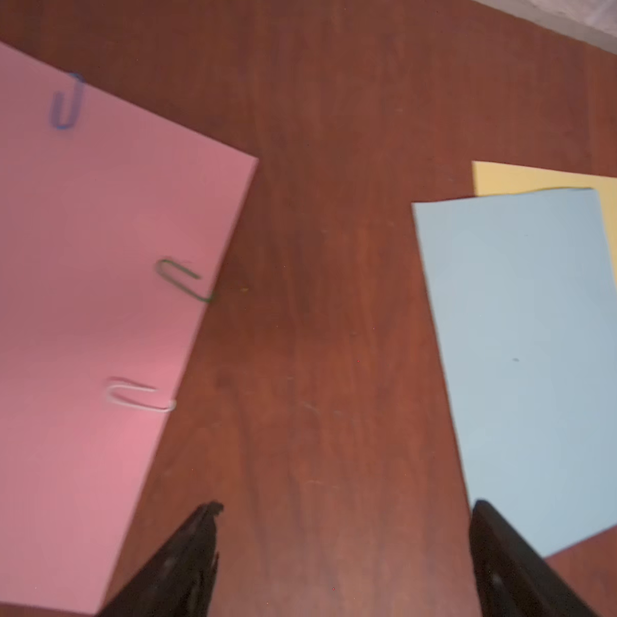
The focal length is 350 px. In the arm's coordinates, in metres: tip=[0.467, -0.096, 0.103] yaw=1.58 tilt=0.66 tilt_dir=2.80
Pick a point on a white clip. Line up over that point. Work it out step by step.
White clip: at (139, 398)
Where the gripper would land: (300, 446)
Gap right in the picture ≈ -0.078 m
Gap up in the picture ≈ 0.025 m
Picture right, in the arm's axes = (cos(yaw), sin(yaw)) = (cos(1.58), sin(1.58)) = (-0.009, 1.000)
Picture up, in the arm's axes = (-sin(yaw), cos(yaw)) = (-1.000, -0.009)
Move = gap right * picture right + gap up * picture up = -0.078 * (-0.009, 1.000) + 0.025 * (-1.000, -0.009) = (-0.024, -0.078) m
Target = tip + move = (0.467, -0.096) + (-0.024, -0.078) = (0.443, -0.174) m
Distance to move = sqrt((-0.024)^2 + (-0.078)^2) = 0.082 m
Already lined up (within 0.02 m)? 0.082 >= 0.02, so no
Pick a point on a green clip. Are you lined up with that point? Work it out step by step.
Green clip: at (182, 280)
Where the gripper would land: (300, 446)
Gap right in the picture ≈ -0.061 m
Gap up in the picture ≈ 0.080 m
Picture right, in the arm's axes = (cos(yaw), sin(yaw)) = (cos(1.58), sin(1.58)) = (-0.009, 1.000)
Picture up, in the arm's axes = (-sin(yaw), cos(yaw)) = (-1.000, -0.009)
Move = gap right * picture right + gap up * picture up = -0.061 * (-0.009, 1.000) + 0.080 * (-1.000, -0.009) = (-0.079, -0.062) m
Target = tip + move = (0.467, -0.096) + (-0.079, -0.062) = (0.388, -0.158) m
Distance to move = sqrt((-0.079)^2 + (-0.062)^2) = 0.100 m
Lined up (within 0.02 m)? 0.100 >= 0.02, so no
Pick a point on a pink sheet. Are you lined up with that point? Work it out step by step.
Pink sheet: at (19, 321)
Where the gripper would land: (300, 446)
Gap right in the picture ≈ -0.128 m
Gap up in the picture ≈ 0.058 m
Picture right, in the arm's axes = (cos(yaw), sin(yaw)) = (cos(1.58), sin(1.58)) = (-0.009, 1.000)
Picture up, in the arm's axes = (-sin(yaw), cos(yaw)) = (-1.000, -0.009)
Move = gap right * picture right + gap up * picture up = -0.128 * (-0.009, 1.000) + 0.058 * (-1.000, -0.009) = (-0.057, -0.129) m
Target = tip + move = (0.467, -0.096) + (-0.057, -0.129) = (0.410, -0.225) m
Distance to move = sqrt((-0.057)^2 + (-0.129)^2) = 0.141 m
Lined up (within 0.02 m)? 0.141 >= 0.02, so no
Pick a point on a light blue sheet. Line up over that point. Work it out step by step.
Light blue sheet: at (539, 364)
Where the gripper would land: (300, 446)
Gap right in the picture ≈ 0.154 m
Gap up in the picture ≈ 0.041 m
Picture right, in the arm's axes = (cos(yaw), sin(yaw)) = (cos(1.58), sin(1.58)) = (-0.009, 1.000)
Picture up, in the arm's axes = (-sin(yaw), cos(yaw)) = (-1.000, -0.009)
Move = gap right * picture right + gap up * picture up = 0.154 * (-0.009, 1.000) + 0.041 * (-1.000, -0.009) = (-0.042, 0.154) m
Target = tip + move = (0.467, -0.096) + (-0.042, 0.154) = (0.425, 0.058) m
Distance to move = sqrt((-0.042)^2 + 0.154^2) = 0.160 m
Already lined up (within 0.02 m)? 0.160 >= 0.02, so no
